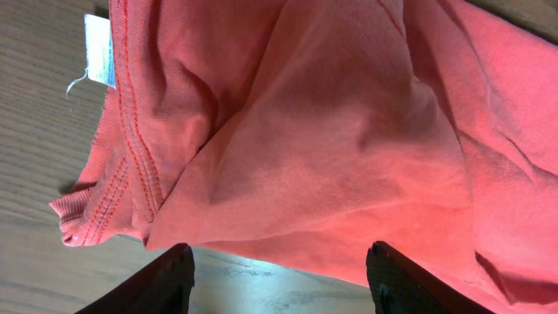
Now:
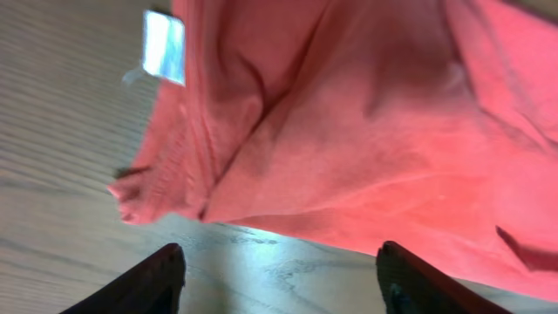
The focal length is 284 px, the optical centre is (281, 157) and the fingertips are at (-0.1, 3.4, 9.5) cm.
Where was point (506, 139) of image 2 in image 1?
[488, 166]
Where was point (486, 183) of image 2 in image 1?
[465, 212]
